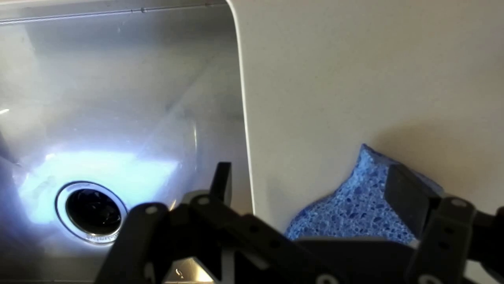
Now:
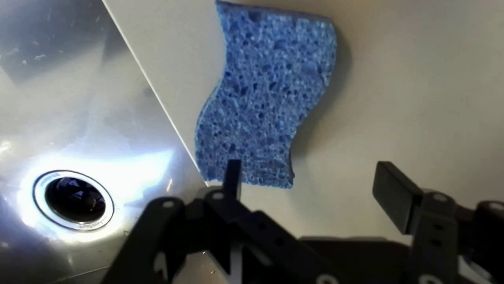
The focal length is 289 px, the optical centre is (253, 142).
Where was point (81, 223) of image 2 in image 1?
[92, 234]
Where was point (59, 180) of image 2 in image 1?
[82, 190]
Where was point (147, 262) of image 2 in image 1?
on the gripper
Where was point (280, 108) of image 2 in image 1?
hidden
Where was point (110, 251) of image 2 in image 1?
hidden
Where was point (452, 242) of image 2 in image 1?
on the gripper
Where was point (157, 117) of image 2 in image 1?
[202, 165]
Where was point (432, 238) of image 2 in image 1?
on the gripper
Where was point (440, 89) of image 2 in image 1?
hidden
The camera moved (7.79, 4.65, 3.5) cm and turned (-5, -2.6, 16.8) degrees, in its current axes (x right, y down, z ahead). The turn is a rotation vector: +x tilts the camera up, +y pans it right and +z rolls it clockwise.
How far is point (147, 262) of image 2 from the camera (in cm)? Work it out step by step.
In image 1: it moves with the camera, so can't triangulate
Depth by eye ≈ 8.2 cm
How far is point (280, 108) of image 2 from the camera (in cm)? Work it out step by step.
In image 1: hidden, so can't triangulate
Depth by eye ≈ 16.6 cm
